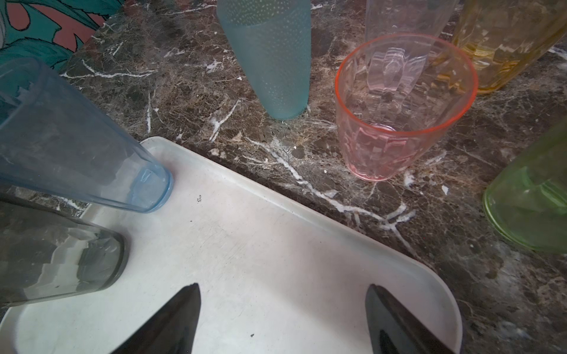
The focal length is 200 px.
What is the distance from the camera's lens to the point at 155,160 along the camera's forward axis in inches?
8.98

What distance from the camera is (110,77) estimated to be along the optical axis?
386 mm

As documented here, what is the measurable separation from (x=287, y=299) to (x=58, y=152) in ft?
0.665

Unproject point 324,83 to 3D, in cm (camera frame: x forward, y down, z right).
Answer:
(26.4, -12.3, 5.8)

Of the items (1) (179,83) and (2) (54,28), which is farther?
(2) (54,28)

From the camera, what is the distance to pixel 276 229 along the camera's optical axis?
0.659ft

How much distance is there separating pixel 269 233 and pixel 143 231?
154mm

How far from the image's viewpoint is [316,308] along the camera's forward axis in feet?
0.553

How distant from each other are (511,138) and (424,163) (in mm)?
80

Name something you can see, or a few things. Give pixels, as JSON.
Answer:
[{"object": "pink glass", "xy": [398, 116]}]

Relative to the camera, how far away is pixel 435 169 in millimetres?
194

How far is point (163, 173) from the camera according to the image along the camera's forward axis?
23.6cm

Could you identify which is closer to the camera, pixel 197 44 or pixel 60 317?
pixel 60 317

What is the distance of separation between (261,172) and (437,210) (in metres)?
0.177

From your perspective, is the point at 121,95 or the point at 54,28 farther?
the point at 54,28

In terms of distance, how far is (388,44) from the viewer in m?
0.148

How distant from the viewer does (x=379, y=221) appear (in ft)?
0.613

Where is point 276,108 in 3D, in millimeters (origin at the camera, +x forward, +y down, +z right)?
(235, -82, -4)
